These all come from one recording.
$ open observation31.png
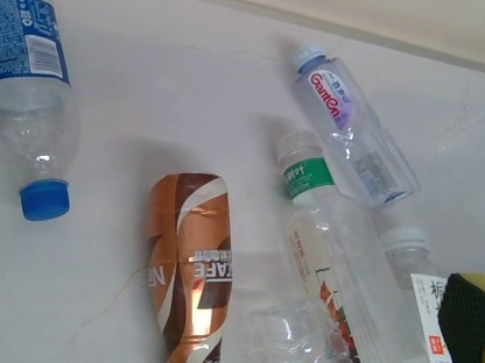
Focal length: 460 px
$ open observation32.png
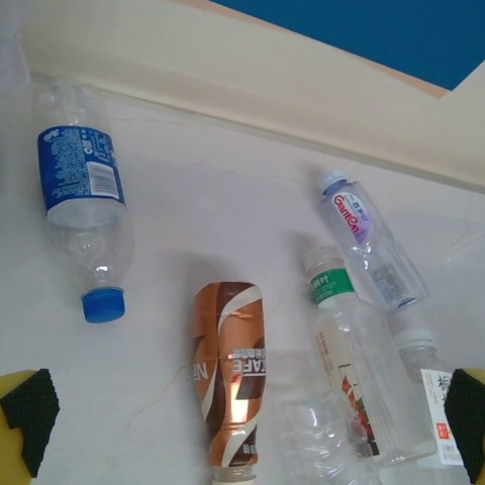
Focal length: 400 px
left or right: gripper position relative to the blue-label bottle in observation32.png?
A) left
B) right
B
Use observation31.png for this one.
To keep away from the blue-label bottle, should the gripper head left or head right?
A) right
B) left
A
